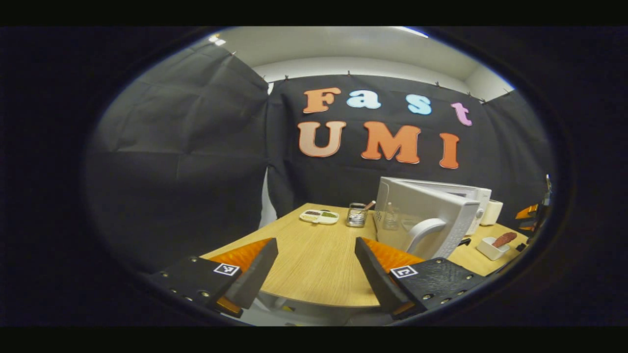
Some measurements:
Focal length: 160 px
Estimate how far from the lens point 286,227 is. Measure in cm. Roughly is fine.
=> 55 cm.
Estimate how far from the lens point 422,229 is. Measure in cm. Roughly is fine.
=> 15 cm.
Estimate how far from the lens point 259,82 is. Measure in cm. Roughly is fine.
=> 114 cm.
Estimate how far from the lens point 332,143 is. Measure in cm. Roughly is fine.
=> 102 cm.
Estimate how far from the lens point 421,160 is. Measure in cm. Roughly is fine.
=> 85 cm.
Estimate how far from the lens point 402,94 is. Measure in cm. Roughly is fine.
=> 88 cm.
